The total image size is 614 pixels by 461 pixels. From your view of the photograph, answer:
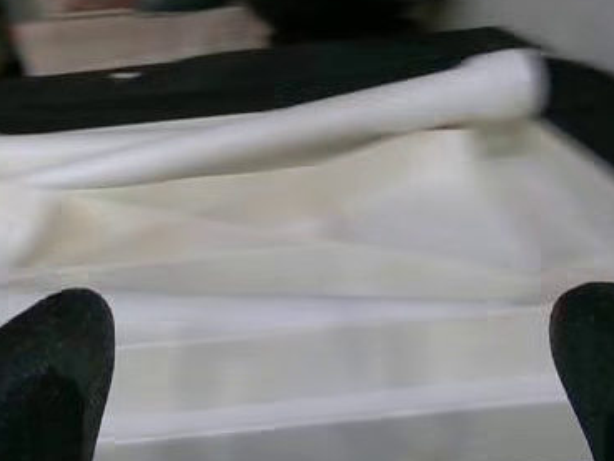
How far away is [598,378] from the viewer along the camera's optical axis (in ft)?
0.29

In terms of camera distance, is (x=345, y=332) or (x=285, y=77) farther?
(x=285, y=77)

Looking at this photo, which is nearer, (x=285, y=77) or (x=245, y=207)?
(x=245, y=207)

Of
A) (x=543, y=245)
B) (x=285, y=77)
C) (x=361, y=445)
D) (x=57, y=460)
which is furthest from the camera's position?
(x=285, y=77)

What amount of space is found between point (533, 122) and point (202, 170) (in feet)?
0.73

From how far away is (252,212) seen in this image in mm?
404

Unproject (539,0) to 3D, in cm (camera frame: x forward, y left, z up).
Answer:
(82.4, -28.7, 28.4)

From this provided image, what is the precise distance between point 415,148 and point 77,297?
0.35 meters

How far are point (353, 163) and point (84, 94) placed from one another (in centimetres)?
48.9

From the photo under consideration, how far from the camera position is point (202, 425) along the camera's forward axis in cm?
21.4

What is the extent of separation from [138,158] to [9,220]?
0.09m

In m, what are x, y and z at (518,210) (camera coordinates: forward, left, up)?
(0.377, -0.116, 0.011)

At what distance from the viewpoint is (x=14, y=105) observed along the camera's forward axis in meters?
0.77

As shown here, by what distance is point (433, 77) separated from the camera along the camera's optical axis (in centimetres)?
43.7

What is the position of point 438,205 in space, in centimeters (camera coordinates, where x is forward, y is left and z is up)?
(39.0, -7.4, 1.5)

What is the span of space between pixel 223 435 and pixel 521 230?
215 millimetres

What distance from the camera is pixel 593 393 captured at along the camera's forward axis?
9.0cm

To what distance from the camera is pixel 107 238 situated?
1.266ft

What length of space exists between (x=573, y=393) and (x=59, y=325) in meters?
0.07

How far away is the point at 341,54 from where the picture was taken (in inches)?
31.89

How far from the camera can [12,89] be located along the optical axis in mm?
814

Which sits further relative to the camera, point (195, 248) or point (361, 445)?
point (195, 248)

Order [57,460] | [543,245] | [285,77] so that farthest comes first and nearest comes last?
[285,77] > [543,245] > [57,460]
